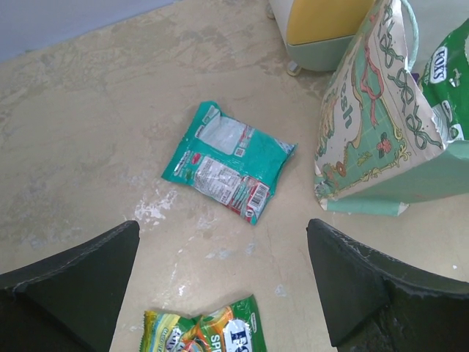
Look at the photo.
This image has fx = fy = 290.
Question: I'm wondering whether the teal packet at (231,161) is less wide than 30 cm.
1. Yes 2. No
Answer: 1

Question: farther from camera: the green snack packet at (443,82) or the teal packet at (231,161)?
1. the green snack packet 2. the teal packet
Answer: 2

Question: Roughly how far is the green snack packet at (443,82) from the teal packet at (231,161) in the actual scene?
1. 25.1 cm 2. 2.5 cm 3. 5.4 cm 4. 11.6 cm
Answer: 1

